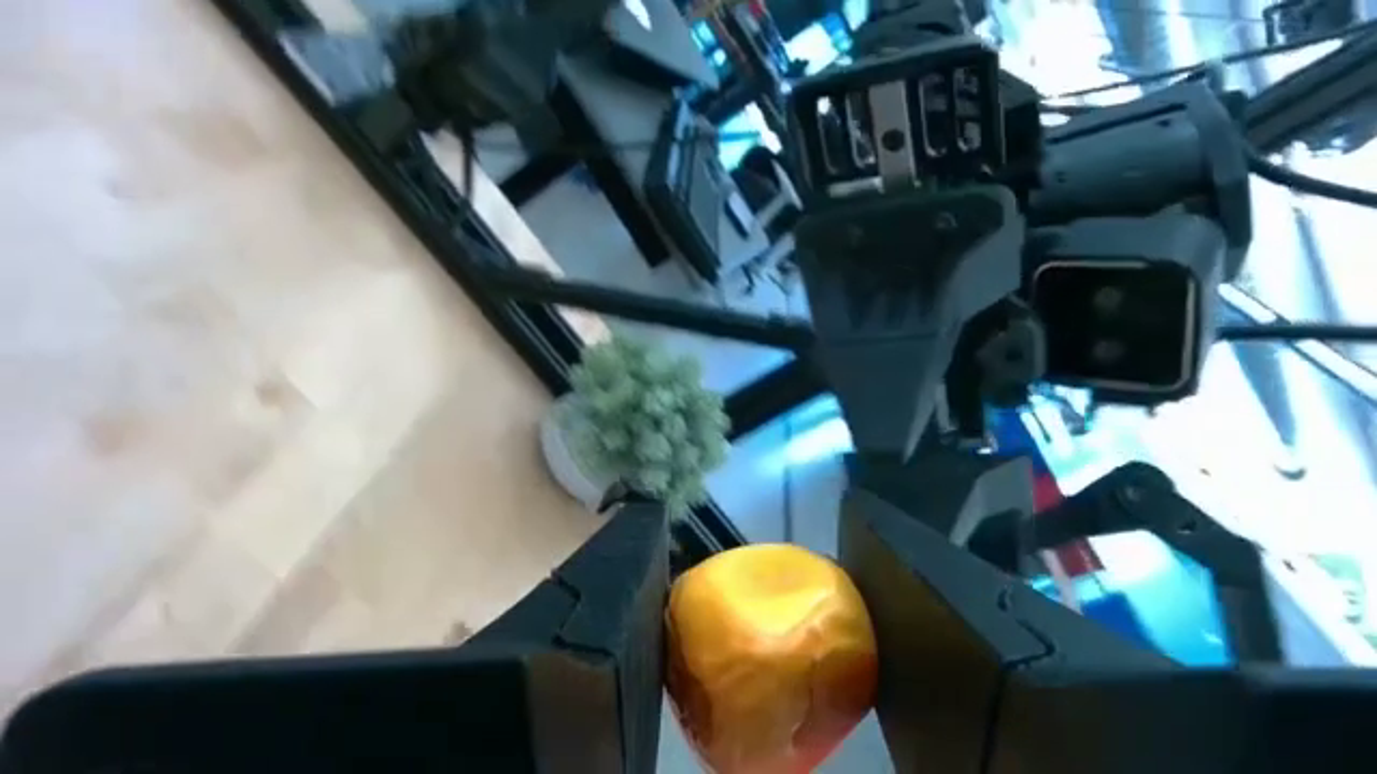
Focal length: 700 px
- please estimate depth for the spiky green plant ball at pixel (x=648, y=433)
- about 50.1 centimetres
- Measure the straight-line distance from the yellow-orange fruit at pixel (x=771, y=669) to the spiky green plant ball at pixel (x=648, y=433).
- about 41.9 centimetres
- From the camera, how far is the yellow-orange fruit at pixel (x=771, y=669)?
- about 8.4 centimetres
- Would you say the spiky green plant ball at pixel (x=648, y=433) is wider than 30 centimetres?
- no
